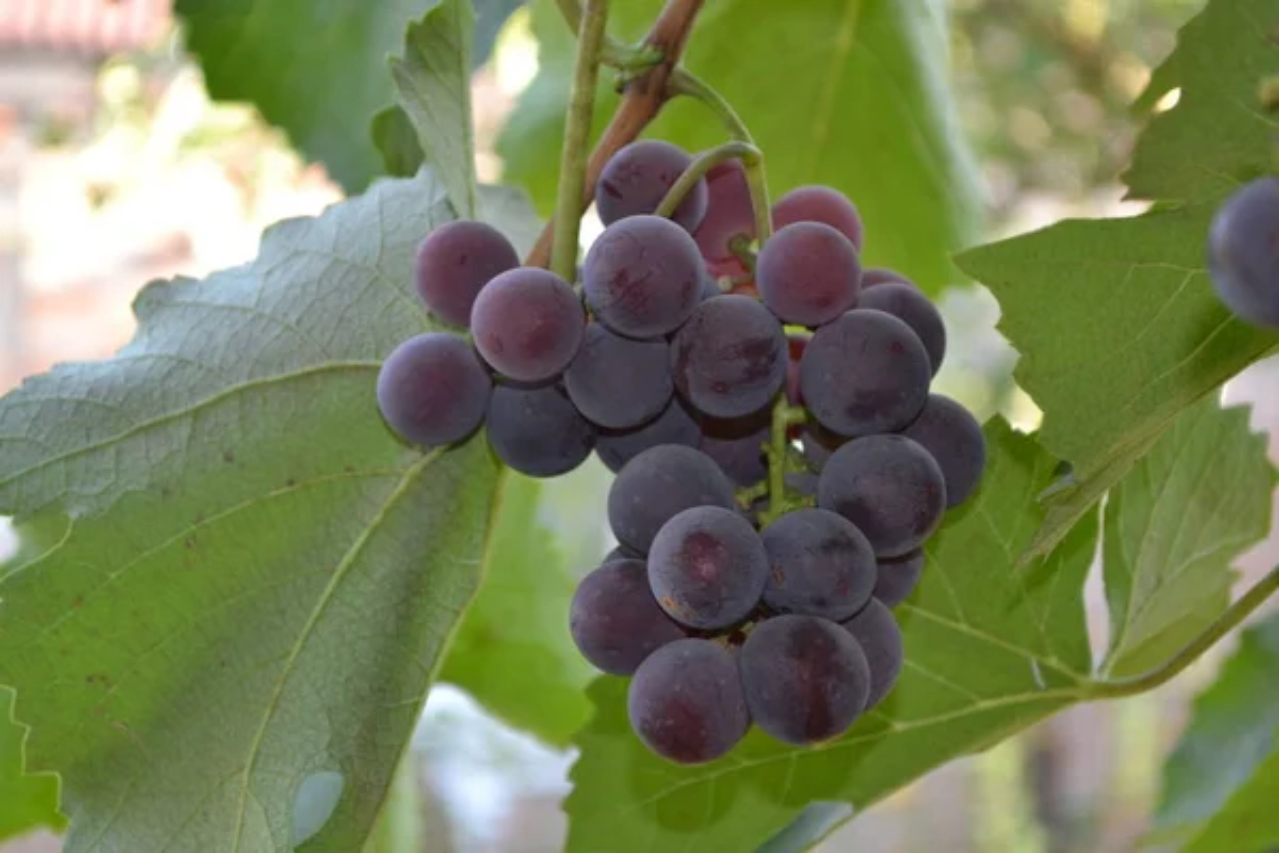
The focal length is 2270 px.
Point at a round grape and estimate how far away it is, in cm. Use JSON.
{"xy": [802, 679], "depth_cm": 30.0}
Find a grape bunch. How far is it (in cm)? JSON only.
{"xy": [710, 440], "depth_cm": 33.0}
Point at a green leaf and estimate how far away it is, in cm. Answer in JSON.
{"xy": [1182, 534], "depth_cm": 41.2}
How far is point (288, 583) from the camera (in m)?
0.36
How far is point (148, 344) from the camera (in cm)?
36.4
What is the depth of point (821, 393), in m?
0.31
